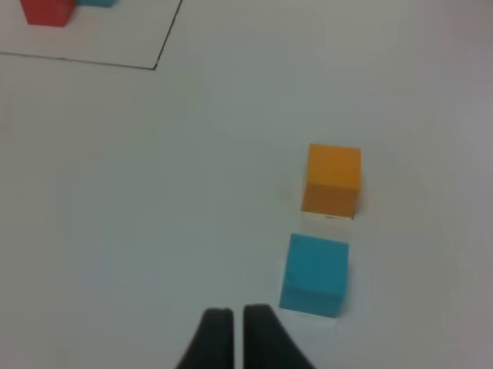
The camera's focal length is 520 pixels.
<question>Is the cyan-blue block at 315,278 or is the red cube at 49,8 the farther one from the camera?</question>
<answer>the red cube</answer>
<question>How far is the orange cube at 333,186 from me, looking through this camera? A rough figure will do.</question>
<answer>39 centimeters</answer>
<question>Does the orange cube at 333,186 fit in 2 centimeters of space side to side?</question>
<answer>no</answer>
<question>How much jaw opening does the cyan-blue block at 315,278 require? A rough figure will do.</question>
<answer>4 centimeters</answer>
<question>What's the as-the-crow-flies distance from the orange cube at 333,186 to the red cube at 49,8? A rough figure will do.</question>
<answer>35 centimeters</answer>
